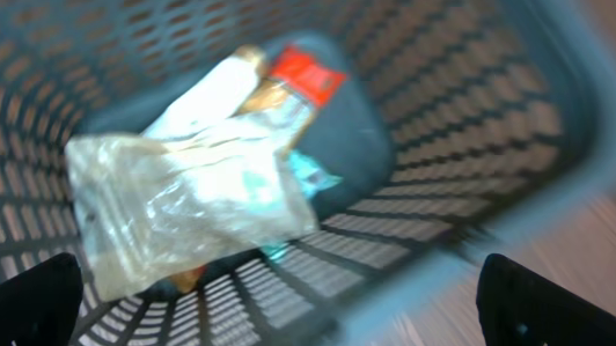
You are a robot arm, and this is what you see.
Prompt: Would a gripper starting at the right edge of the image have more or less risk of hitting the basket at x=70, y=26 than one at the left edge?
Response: less

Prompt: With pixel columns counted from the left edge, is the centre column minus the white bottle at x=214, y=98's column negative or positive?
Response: positive

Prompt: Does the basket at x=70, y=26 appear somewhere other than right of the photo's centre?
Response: yes

